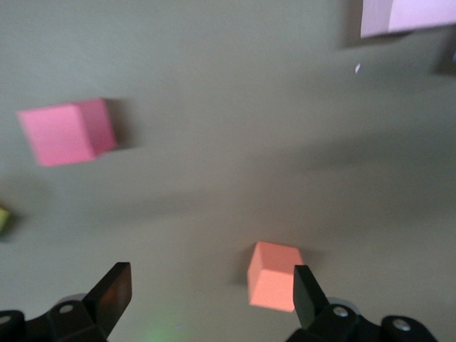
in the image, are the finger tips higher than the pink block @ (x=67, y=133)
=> No.
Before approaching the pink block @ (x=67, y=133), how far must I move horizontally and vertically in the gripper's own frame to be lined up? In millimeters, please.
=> Go 158 mm to the left and 93 mm up.
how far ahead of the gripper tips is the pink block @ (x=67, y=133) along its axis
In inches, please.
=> I'd say 5.0 in.
